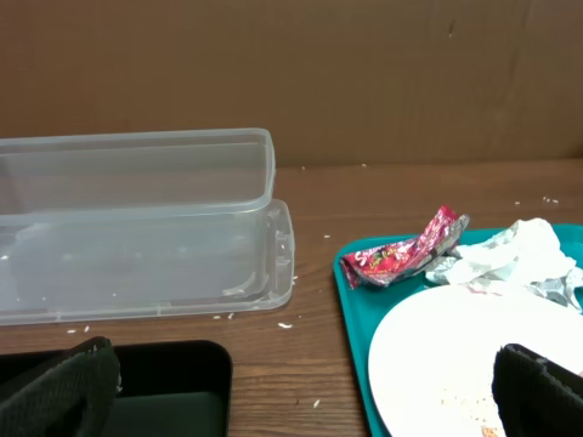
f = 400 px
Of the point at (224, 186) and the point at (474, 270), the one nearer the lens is the point at (474, 270).
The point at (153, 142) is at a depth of 43.3cm.
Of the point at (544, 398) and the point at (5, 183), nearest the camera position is the point at (544, 398).
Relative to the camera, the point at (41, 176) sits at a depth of 45.4cm.
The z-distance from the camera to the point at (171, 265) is 39.5cm.
